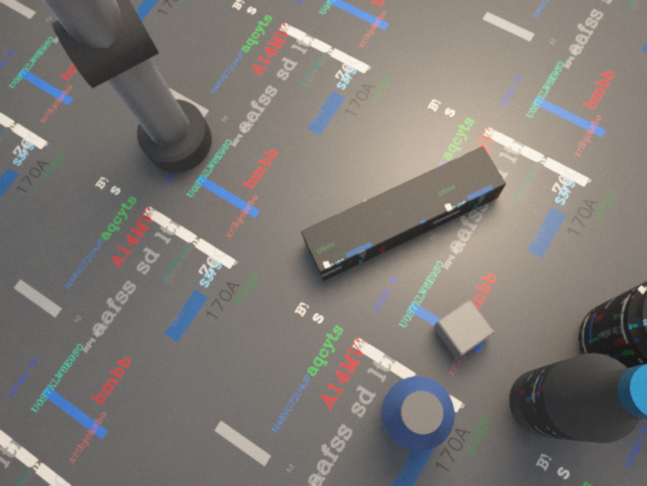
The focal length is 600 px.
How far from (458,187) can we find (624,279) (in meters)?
0.182

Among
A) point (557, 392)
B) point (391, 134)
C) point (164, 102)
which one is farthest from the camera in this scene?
point (391, 134)

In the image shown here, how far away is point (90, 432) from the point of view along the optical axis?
56.9 cm

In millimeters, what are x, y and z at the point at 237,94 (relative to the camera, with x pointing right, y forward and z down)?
(-95, 660, -163)

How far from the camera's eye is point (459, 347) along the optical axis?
0.529 m

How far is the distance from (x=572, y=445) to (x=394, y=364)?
17.1 centimetres

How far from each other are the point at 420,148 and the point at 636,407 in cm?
36.1

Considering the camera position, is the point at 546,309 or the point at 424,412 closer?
the point at 424,412

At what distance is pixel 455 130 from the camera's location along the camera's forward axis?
24.70 inches

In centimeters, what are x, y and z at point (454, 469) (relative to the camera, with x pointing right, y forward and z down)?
(11.7, 53.5, 20.2)

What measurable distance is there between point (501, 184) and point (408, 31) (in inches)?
8.58

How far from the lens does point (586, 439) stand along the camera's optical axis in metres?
0.405

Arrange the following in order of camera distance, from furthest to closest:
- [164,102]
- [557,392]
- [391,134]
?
[391,134] > [164,102] > [557,392]

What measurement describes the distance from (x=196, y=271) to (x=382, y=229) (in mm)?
194

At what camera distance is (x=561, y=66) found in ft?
2.095

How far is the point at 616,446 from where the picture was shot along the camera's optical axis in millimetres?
530

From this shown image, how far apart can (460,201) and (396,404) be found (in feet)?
0.680

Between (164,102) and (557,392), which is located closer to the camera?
(557,392)

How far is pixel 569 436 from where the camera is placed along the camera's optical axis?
43.0 cm

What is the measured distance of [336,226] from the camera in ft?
1.855

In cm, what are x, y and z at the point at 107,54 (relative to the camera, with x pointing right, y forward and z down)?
(-16.2, 45.1, -14.2)

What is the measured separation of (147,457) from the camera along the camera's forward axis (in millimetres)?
558

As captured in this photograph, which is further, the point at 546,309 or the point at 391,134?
the point at 391,134
